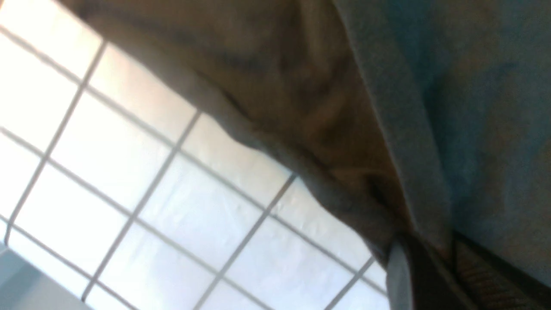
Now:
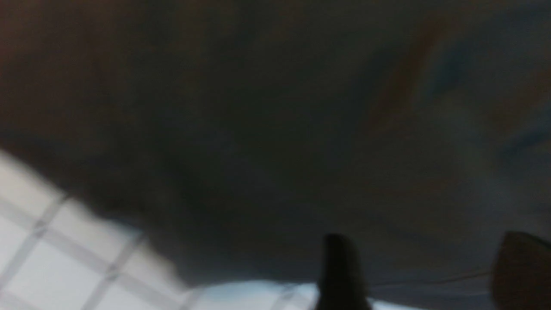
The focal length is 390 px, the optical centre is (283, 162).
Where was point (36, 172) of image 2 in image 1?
[158, 71]
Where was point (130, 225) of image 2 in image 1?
[275, 154]
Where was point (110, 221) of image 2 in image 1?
[250, 145]
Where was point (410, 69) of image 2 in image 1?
out of view
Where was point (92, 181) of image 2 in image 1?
[228, 89]
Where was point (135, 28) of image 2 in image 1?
out of view
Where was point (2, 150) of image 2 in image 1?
[116, 39]
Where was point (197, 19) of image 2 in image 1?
out of view
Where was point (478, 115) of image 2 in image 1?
out of view
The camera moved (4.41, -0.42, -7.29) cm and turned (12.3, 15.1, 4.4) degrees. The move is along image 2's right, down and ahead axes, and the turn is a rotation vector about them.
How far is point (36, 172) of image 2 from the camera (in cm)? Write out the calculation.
In image 1: (158, 71)
Lens distortion: small
With the camera's turn undone = (158, 71) rotated by (-12.3, -15.1, -4.4) degrees = (32, 166)
Disparity in y = 166 - 172 = -6 px, too small to triangulate
Depth by eye ≈ 21.8 cm
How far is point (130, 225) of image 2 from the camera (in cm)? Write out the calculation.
In image 1: (275, 154)
Lens distortion: small
With the camera's turn undone = (275, 154) rotated by (-12.3, -15.1, -4.4) degrees = (170, 245)
Disparity in x = 170 - 130 = 40 px
Pixels from centre = 170 - 283 = -113 px
Depth = (focal length * move right - pixels from centre * move ahead) / disparity = (390 * 4.41 - (-113) * (-7.29)) / 40 = (1719.9 - 823.77) / 40 = 896.13 / 40 = 22.4 cm
